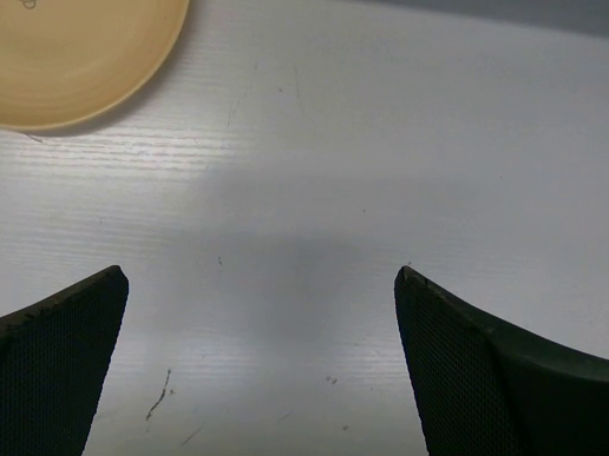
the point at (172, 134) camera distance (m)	0.30
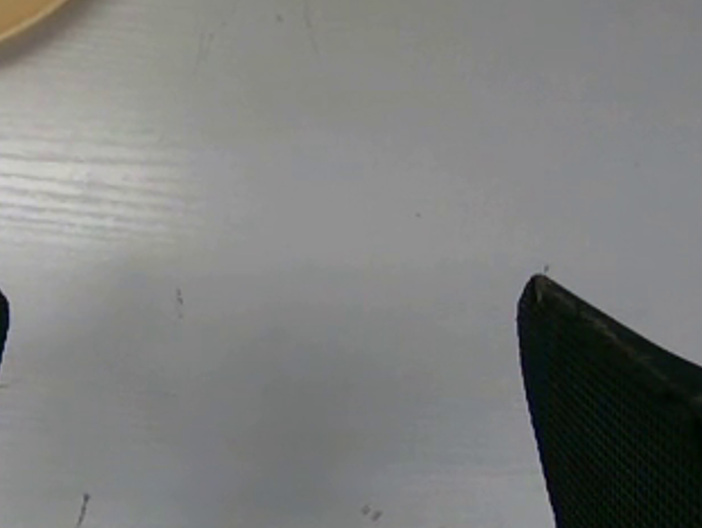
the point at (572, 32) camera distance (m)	0.40
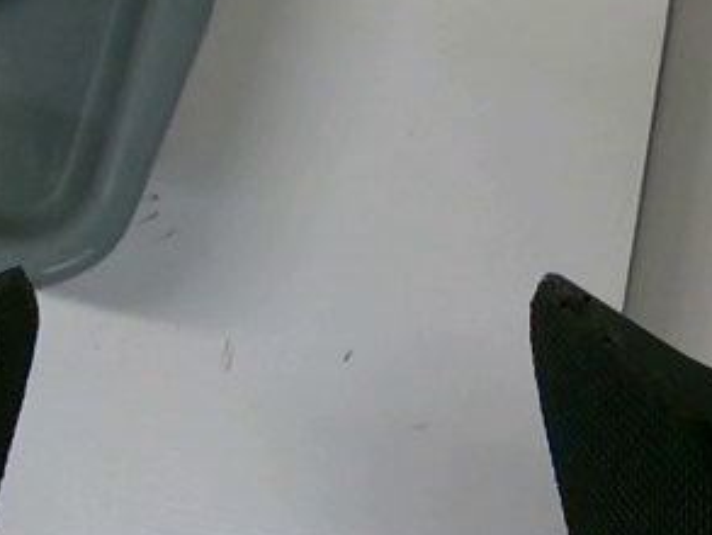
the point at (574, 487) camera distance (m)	0.13
